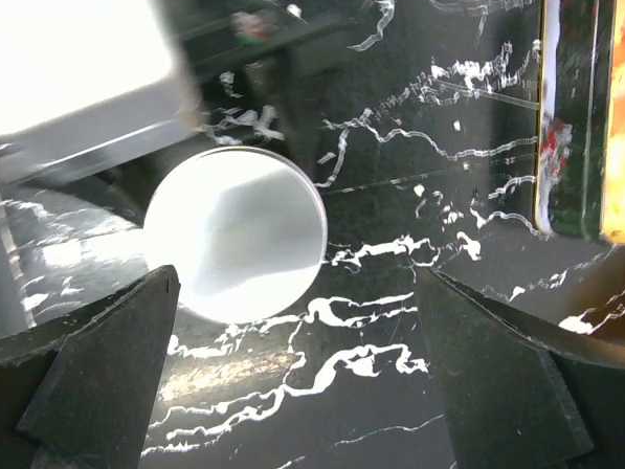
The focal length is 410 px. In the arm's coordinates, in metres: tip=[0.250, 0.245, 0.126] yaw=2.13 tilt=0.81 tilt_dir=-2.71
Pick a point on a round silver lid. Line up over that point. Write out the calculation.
Round silver lid: pixel (237, 217)
Going straight down, the gripper lands at: (283, 256)
Error right in the image ≈ -0.021 m
Error up in the image ≈ 0.019 m
Image right, in the arm's axes = (cos(yaw), sin(yaw)) = (cos(2.13), sin(2.13)) = (-0.531, 0.848)
Image up, in the arm's axes = (-sin(yaw), cos(yaw)) = (-0.848, -0.531)
Move = error right × image right + error up × image up = -0.021 × (-0.531, 0.848) + 0.019 × (-0.848, -0.531) = (-0.005, -0.028) m
Goal = tip + move = (0.250, 0.245) + (-0.005, -0.028) = (0.245, 0.217) m
Length of the move = √((-0.005)² + (-0.028)²) = 0.028 m
Lined up before the move (within 0.02 m)? 0.028 ≥ 0.02, so no
